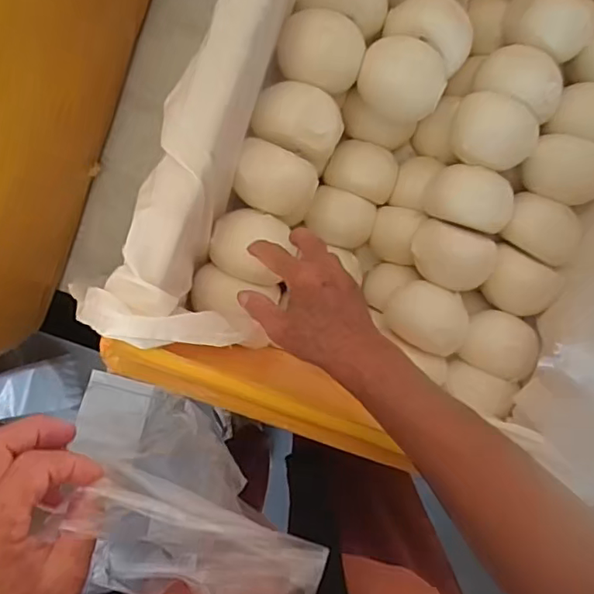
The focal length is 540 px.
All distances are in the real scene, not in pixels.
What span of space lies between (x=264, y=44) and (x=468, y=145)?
24.5 cm

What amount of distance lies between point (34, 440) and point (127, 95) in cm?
50.5

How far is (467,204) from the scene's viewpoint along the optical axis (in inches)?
21.82

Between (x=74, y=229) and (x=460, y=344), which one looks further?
(x=74, y=229)

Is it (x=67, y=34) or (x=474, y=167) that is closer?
(x=67, y=34)

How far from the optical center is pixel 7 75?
385 mm

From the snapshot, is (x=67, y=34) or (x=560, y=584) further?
(x=67, y=34)

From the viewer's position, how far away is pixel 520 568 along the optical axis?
0.948 feet

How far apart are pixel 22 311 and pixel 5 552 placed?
396 millimetres

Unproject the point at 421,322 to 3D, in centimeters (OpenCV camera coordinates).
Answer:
(12.6, 2.6, 55.1)

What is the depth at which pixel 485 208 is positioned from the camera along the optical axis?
0.555 m

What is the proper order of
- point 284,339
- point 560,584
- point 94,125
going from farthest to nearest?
point 94,125
point 284,339
point 560,584

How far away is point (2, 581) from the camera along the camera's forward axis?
24.6 cm

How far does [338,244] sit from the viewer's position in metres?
0.624

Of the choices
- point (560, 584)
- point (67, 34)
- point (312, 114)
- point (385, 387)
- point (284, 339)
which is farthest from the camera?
point (312, 114)

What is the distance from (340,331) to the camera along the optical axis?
1.295ft

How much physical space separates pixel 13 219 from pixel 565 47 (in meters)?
0.568

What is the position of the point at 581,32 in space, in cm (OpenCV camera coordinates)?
(28.7, -26.7, 54.8)

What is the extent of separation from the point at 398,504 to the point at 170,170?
38.5cm

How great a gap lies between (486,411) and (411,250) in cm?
18.6

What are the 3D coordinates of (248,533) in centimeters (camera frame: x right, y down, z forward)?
(-2.6, 12.8, 29.4)

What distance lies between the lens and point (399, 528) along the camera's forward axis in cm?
51.3

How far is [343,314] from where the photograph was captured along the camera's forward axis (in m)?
0.401
